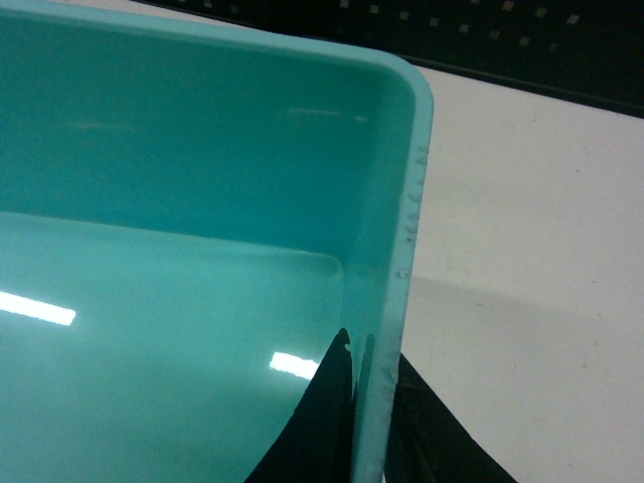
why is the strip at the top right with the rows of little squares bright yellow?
It isn't yellow, that strip is black.
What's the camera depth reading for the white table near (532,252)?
7.6 in
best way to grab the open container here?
pinch its rim wall between the fingers
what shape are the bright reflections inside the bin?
thin slanted rectangles
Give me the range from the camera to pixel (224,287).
6.5 in
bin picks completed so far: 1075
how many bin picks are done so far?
1075 bin picks are done so far.
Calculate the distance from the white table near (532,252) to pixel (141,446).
7.3 in
